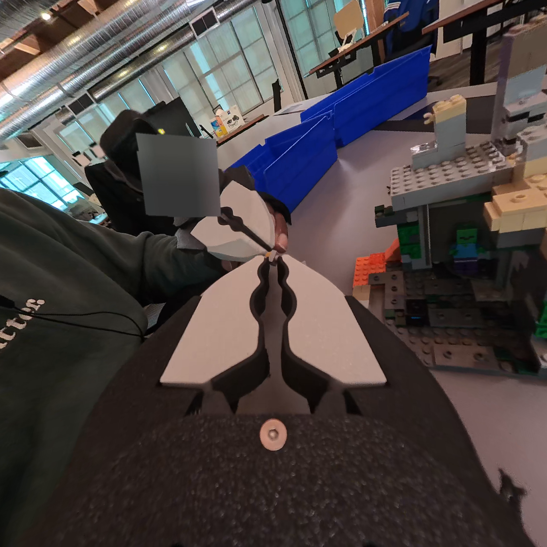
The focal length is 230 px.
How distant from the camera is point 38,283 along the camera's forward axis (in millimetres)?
245

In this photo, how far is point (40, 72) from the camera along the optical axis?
3777 mm

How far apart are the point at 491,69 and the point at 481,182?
399.1cm

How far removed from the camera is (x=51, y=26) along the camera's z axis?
11.823 ft

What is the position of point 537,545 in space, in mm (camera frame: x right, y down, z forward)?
(114, 117, 99)

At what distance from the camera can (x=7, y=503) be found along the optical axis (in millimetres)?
144

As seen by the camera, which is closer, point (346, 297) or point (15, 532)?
point (346, 297)

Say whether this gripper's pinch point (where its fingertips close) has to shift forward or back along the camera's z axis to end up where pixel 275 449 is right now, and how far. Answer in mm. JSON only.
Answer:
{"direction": "back", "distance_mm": 96}

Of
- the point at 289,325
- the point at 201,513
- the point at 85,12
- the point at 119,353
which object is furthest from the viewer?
the point at 85,12

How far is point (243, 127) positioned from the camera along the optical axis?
103.63 inches

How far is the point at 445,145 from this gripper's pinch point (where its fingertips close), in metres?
0.15

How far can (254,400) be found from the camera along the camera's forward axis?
0.21 meters

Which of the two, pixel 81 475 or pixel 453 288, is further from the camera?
pixel 453 288

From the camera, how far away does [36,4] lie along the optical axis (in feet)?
7.80

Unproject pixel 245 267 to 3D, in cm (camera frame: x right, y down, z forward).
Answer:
(-1.4, -0.3, 11.3)

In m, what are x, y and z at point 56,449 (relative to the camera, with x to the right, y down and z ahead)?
(-0.164, 0.133, 0.173)

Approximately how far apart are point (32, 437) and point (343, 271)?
0.31 meters

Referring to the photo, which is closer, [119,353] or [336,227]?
[119,353]

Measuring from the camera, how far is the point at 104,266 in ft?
1.16

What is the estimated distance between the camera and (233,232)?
0.551 feet

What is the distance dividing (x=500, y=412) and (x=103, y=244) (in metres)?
0.47

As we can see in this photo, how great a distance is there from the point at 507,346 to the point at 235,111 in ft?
10.98

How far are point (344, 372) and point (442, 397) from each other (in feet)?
0.08

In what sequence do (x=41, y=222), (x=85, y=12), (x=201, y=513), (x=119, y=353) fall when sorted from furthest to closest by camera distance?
1. (x=85, y=12)
2. (x=41, y=222)
3. (x=119, y=353)
4. (x=201, y=513)

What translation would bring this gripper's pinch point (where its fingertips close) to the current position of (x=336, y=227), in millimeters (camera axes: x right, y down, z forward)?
(97, -62, 208)

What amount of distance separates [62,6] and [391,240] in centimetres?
598.2

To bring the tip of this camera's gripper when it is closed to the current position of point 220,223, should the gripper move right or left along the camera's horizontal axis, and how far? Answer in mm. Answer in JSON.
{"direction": "left", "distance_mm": 43}
